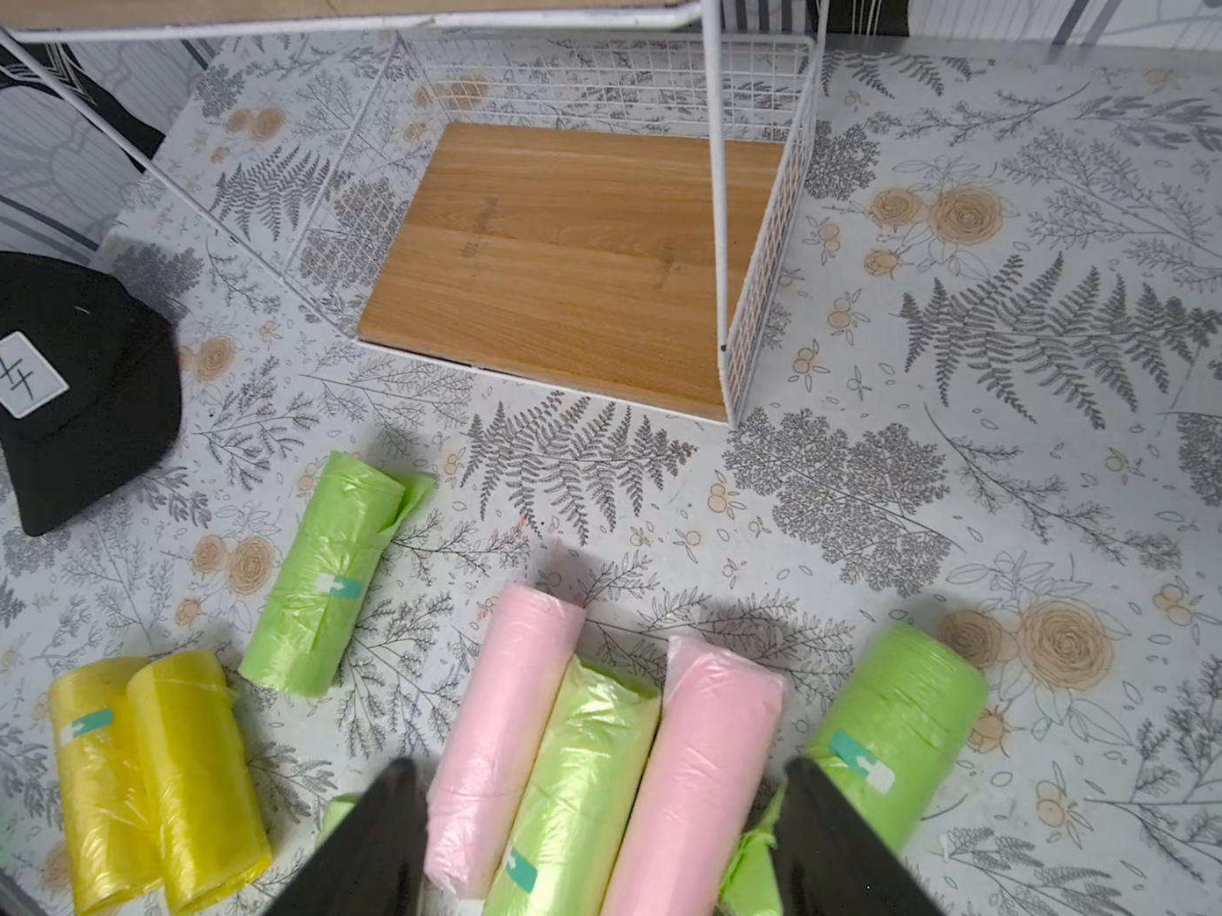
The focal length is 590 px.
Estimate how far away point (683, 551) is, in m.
0.349
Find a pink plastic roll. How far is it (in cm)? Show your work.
Position in the image: (529, 645)
Edge pixels: (454, 728), (535, 756)
Size in pixels = sqrt((535 - 454)**2 + (756 - 728)**2) = 86 px
True size ~ 4.4 cm
Depth = focal length * true size / size in pixels = 590 * 4.4 / 86 = 30.2 cm
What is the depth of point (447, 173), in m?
0.473
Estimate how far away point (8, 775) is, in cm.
42.3
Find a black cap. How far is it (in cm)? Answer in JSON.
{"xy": [42, 352], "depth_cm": 45.5}
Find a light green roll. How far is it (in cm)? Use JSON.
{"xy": [892, 736], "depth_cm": 25.7}
